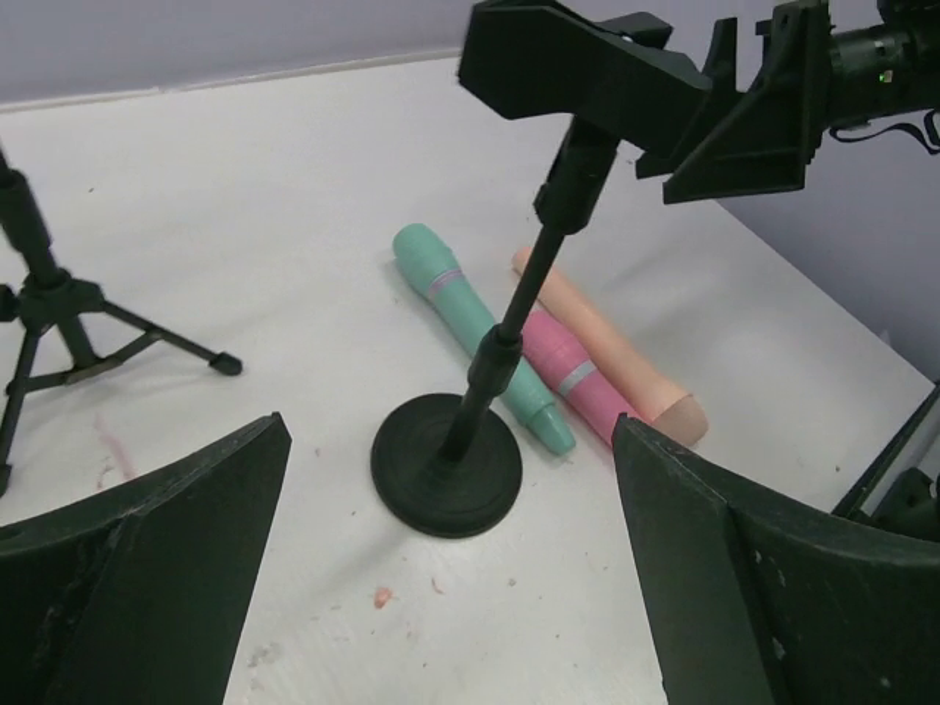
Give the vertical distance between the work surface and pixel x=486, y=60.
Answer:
0.291 metres.
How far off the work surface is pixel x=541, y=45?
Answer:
0.300 metres.
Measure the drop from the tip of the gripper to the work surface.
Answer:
0.246 metres.
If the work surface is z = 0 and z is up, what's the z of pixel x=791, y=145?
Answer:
0.232 metres.
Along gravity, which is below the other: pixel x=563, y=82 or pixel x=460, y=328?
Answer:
Pixel x=460, y=328.
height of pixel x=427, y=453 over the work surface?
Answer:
0.016 metres.
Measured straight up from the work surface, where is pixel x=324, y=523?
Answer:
0.000 metres.
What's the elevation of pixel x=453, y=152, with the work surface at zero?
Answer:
0.000 metres.
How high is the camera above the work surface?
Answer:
0.374 metres.
